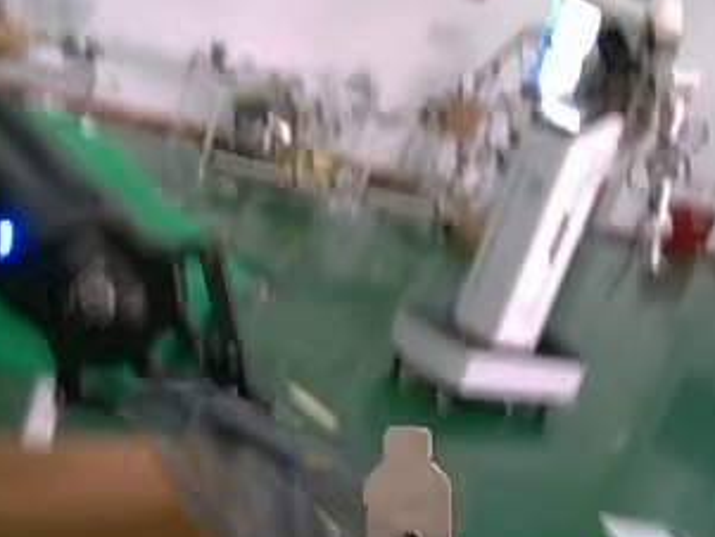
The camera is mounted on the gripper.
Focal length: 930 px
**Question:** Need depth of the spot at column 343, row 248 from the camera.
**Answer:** 5.36 m

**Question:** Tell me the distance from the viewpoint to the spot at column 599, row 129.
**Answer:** 3.29 m

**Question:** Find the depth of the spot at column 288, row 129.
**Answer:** 6.02 m

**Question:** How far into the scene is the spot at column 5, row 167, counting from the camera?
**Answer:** 0.41 m

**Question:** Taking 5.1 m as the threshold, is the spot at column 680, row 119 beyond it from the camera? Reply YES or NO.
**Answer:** NO

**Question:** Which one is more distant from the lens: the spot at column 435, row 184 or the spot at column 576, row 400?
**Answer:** the spot at column 435, row 184

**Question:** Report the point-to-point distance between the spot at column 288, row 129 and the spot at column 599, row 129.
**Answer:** 3.05 m

